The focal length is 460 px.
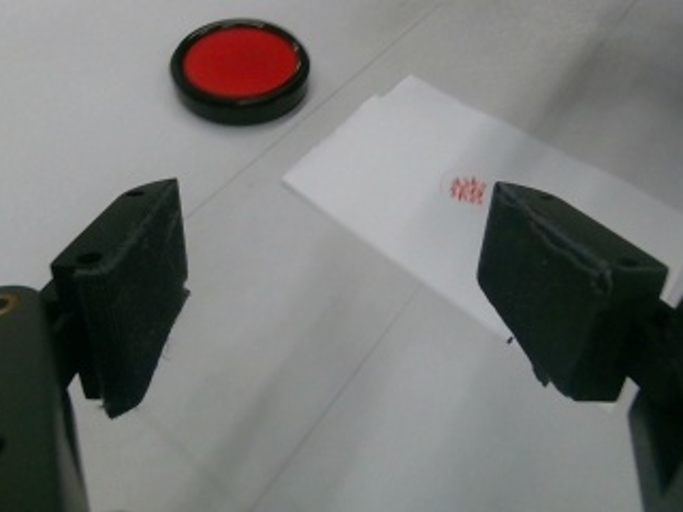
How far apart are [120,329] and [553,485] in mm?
140

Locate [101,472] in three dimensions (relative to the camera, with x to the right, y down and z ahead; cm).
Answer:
(-7.3, 6.6, 13.5)

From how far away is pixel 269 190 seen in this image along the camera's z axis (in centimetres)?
20.1

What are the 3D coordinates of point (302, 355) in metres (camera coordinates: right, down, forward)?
(-0.014, 0.035, 0.163)

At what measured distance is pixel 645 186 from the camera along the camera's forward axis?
224 mm

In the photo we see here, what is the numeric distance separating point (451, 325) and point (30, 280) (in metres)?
0.159

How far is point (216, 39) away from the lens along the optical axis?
23.4 cm

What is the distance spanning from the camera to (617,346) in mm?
75

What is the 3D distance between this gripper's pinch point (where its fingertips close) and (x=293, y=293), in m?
0.072

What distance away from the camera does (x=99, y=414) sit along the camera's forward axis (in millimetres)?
144

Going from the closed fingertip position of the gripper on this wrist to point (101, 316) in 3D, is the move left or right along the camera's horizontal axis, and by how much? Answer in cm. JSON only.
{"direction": "left", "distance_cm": 3.5}

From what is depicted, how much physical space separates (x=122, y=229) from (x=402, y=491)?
11.5cm

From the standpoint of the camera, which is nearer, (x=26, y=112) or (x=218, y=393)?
(x=218, y=393)

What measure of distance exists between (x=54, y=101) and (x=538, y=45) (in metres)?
0.266

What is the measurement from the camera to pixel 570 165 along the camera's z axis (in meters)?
0.227

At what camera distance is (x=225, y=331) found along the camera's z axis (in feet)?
0.538

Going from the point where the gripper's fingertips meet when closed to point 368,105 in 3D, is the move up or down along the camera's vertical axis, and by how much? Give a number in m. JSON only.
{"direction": "up", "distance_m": 0.072}

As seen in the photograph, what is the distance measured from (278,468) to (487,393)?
0.075 meters

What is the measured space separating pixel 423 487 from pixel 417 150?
14.4cm

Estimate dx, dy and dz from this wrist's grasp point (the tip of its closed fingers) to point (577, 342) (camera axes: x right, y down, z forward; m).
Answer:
(0.042, 0.018, -0.031)

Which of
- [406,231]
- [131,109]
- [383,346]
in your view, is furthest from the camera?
[131,109]

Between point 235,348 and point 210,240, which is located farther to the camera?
point 210,240

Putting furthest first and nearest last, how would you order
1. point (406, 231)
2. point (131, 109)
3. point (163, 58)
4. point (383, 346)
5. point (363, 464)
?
point (163, 58), point (131, 109), point (406, 231), point (383, 346), point (363, 464)

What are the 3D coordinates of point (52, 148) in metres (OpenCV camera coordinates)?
(-0.133, -0.050, 0.201)

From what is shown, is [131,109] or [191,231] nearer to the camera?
[191,231]

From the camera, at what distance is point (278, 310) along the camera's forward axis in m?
0.171

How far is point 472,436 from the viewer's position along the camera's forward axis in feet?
0.508
